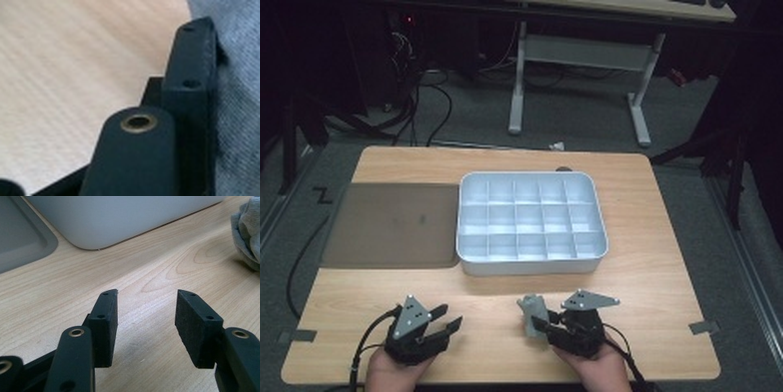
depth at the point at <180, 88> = 7.2cm
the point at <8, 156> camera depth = 16.5cm
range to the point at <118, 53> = 16.4cm
